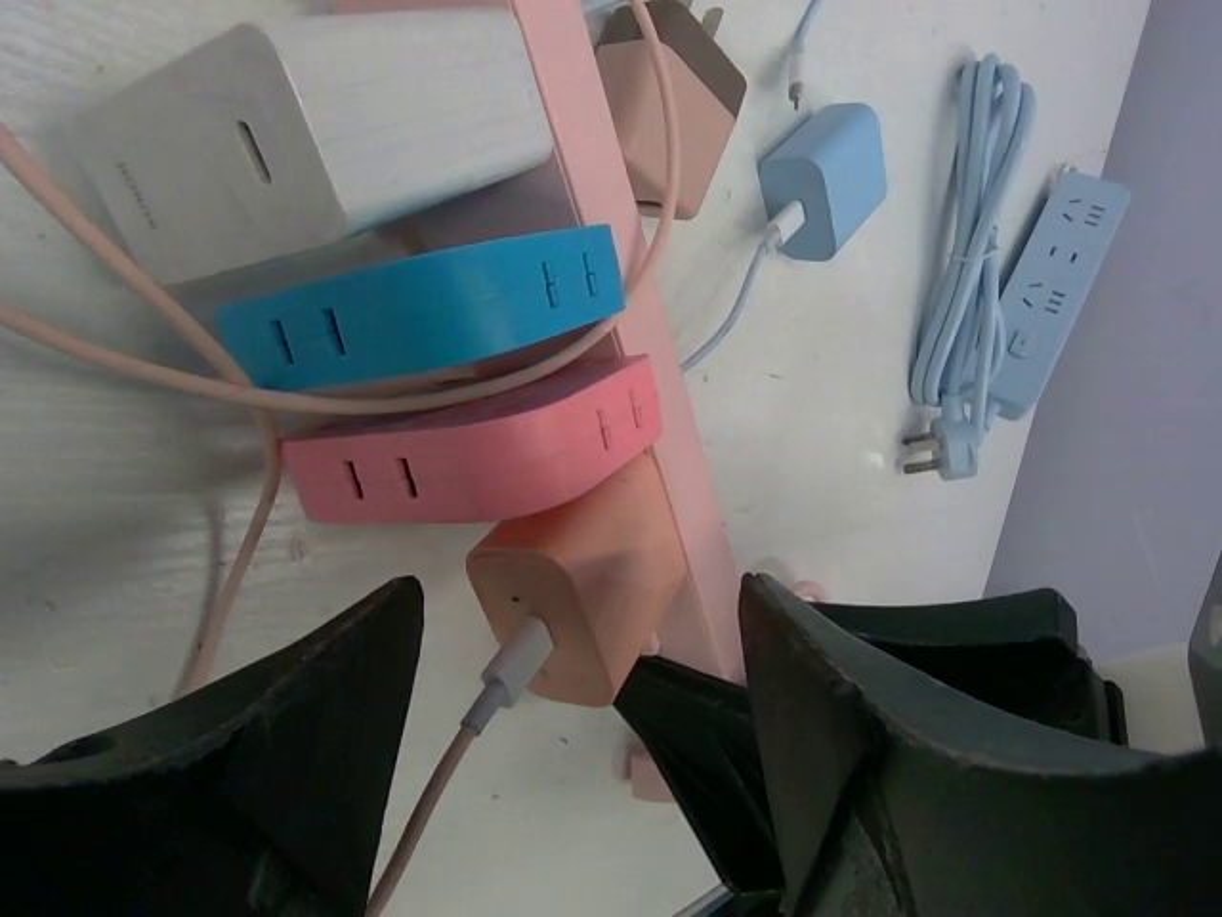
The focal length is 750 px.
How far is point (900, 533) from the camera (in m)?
0.459
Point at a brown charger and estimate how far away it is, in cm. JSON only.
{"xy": [711, 86], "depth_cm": 20.6}
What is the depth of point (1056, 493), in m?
0.640
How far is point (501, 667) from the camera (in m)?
0.140
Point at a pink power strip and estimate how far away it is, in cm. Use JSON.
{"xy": [516, 453], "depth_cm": 12.1}
